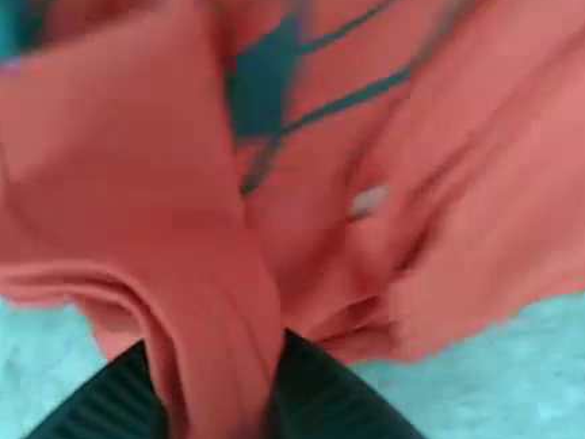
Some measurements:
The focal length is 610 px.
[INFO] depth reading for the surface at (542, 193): 0.17 m.
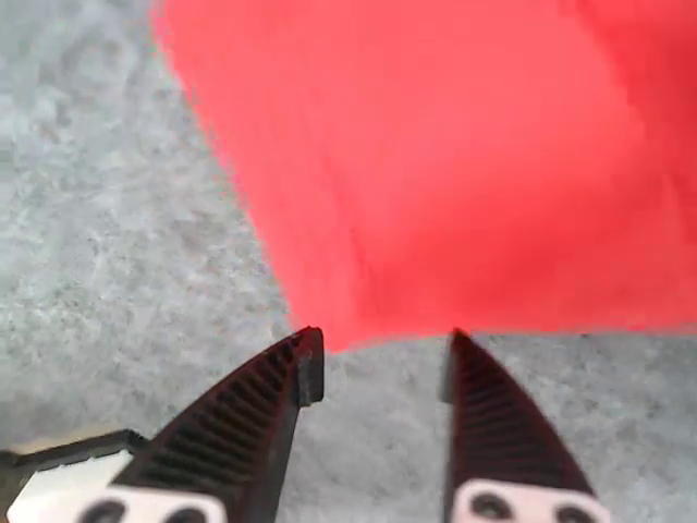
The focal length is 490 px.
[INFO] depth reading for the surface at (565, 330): 0.15 m.
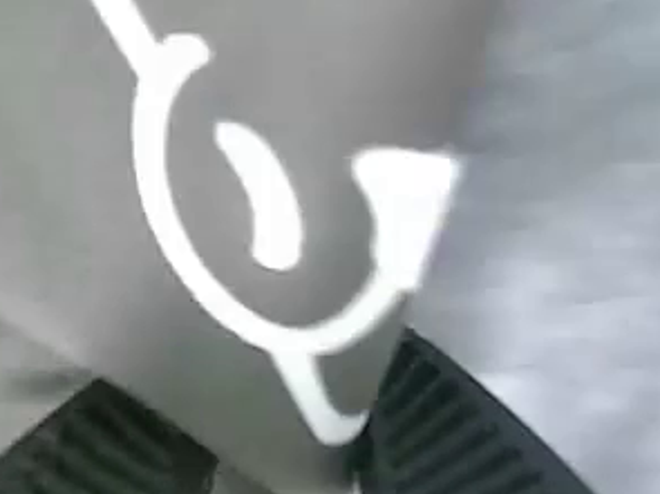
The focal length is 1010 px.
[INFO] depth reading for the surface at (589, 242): 0.16 m.
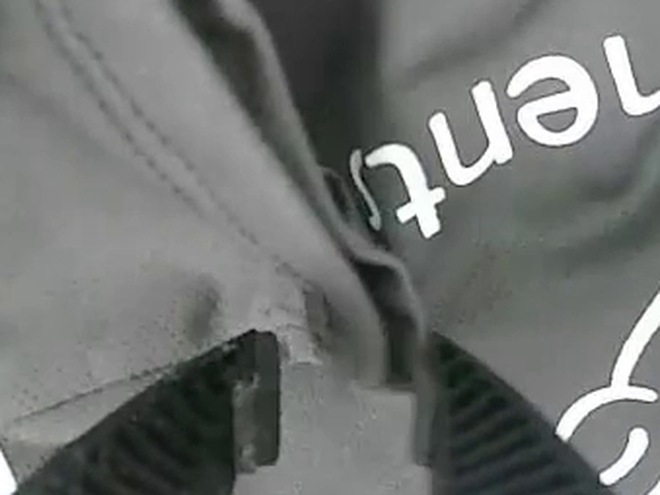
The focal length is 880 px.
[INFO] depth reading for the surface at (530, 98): 0.13 m.
